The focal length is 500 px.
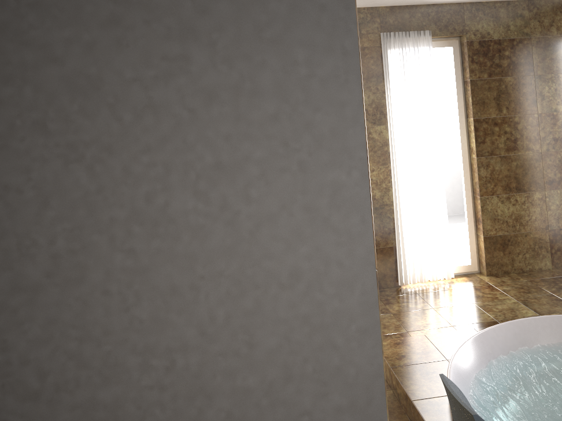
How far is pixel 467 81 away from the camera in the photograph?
4.45m

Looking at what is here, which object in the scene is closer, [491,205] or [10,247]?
[10,247]

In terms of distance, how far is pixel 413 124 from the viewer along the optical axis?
173 inches

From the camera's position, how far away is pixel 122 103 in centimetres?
49

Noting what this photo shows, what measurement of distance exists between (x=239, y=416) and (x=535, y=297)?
4218 mm

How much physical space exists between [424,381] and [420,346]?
40cm

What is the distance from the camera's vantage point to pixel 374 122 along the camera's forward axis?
438cm

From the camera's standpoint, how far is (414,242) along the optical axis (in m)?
4.56

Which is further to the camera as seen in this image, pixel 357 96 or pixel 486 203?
pixel 486 203

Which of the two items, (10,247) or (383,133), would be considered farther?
(383,133)

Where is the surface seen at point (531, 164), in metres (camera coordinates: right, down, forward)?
(2.30, -0.42, 4.60)

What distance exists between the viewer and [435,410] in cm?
267

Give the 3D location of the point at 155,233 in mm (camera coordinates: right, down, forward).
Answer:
(-124, 21, 517)

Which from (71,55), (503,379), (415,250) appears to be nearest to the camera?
(71,55)

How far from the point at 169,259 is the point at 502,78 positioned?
4631mm

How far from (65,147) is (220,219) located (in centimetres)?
17

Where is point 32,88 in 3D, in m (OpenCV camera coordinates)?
(-0.24, -0.12, 0.48)

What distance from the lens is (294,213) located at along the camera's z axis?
0.53 m

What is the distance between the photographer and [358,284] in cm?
55

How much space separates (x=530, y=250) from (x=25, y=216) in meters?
4.95

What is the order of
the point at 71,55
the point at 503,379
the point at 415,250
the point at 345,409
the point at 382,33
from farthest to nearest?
the point at 415,250 → the point at 382,33 → the point at 503,379 → the point at 345,409 → the point at 71,55

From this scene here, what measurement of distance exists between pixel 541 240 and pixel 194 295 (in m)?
4.89

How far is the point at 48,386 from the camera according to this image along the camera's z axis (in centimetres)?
53
